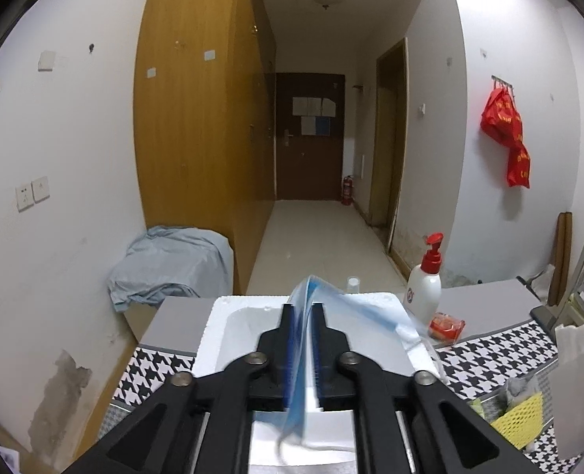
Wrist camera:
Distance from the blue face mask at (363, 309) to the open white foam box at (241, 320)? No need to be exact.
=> 12 cm
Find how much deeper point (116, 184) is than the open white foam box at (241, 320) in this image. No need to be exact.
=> 81 cm
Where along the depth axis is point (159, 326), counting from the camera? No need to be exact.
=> 39 cm
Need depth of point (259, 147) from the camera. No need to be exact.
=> 222 cm
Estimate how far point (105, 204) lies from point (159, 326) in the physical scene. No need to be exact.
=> 95 cm
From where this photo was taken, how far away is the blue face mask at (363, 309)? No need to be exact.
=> 21 cm
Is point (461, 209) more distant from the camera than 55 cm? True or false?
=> true
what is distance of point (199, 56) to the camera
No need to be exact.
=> 95 cm
